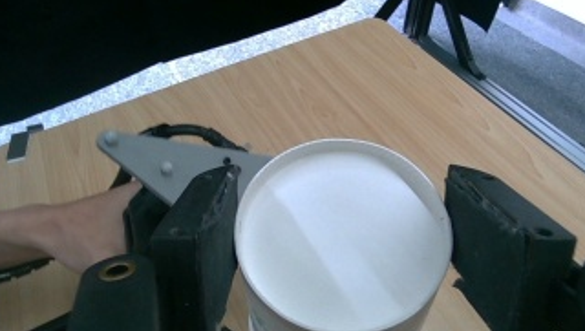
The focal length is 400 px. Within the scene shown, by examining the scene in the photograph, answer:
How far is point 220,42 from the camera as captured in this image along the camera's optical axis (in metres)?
1.444

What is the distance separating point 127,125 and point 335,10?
143.5 cm

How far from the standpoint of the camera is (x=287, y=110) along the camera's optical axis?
52.8 centimetres

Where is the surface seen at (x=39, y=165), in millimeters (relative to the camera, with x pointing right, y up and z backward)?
(-306, 0, -488)

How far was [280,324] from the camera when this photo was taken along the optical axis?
82 mm

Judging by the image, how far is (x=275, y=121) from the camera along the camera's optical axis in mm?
515

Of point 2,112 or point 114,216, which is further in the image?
point 2,112

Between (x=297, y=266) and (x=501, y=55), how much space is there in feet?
5.694

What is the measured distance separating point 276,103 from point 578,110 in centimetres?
129.1

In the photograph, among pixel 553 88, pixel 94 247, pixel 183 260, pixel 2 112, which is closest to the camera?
pixel 183 260

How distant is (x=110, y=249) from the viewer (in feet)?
0.876

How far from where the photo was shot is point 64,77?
1257 millimetres

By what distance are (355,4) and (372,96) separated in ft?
4.614

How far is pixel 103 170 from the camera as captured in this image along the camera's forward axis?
1.563ft

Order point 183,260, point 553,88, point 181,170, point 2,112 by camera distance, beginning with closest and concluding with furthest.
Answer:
1. point 183,260
2. point 181,170
3. point 2,112
4. point 553,88

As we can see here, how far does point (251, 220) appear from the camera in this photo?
0.093 meters

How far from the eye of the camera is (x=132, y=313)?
57mm

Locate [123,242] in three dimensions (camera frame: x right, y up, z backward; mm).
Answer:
(-113, -51, -267)

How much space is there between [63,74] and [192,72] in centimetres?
42.7

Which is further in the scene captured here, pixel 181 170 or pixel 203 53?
pixel 203 53

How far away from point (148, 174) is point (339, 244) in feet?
0.401

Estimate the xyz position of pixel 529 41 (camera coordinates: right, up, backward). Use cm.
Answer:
(97.3, 51.1, -159.6)

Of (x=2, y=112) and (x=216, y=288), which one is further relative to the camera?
(x=2, y=112)
